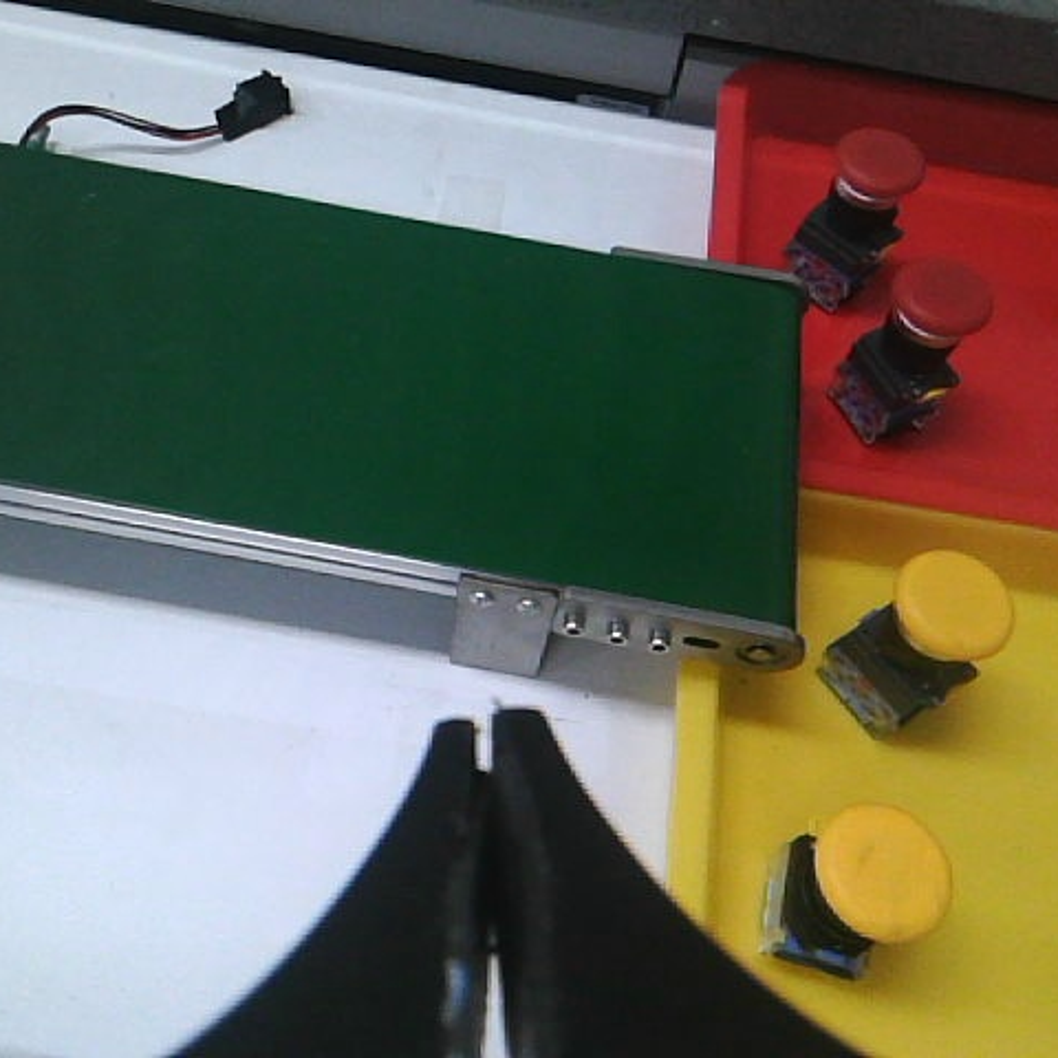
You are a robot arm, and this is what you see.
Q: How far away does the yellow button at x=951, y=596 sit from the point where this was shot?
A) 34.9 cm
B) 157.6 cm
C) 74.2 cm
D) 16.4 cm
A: A
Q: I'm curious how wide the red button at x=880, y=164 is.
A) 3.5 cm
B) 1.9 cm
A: A
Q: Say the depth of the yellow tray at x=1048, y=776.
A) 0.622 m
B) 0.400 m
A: B
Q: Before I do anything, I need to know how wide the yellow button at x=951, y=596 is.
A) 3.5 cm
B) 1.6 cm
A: A
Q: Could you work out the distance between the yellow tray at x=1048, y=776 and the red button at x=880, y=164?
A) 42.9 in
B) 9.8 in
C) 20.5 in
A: B
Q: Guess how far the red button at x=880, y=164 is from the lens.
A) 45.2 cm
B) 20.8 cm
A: A
